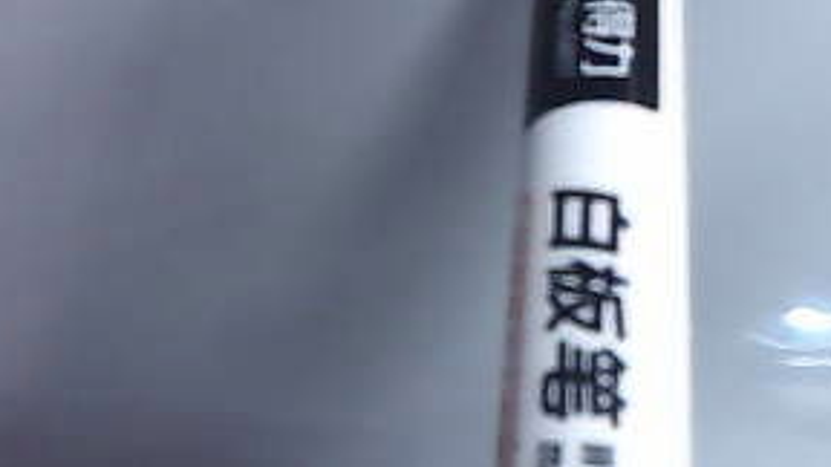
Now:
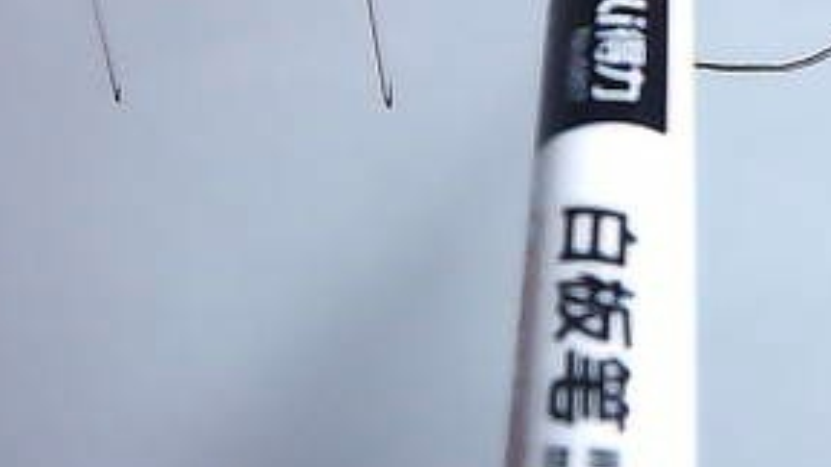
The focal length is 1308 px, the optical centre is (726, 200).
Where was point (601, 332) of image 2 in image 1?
moved
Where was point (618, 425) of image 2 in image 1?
moved
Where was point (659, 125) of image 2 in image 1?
moved
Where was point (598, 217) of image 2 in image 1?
moved
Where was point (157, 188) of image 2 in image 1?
out of view
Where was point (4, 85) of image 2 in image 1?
out of view
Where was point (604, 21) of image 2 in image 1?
moved
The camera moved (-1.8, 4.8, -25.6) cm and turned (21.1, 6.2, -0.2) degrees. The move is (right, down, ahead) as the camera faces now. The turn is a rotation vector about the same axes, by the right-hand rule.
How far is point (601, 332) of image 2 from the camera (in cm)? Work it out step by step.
Same point in image 1: it moved, so can't triangulate
Depth by eye ≈ 10.2 cm
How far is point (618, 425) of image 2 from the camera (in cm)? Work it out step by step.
Same point in image 1: it moved, so can't triangulate
Depth by eye ≈ 9.8 cm
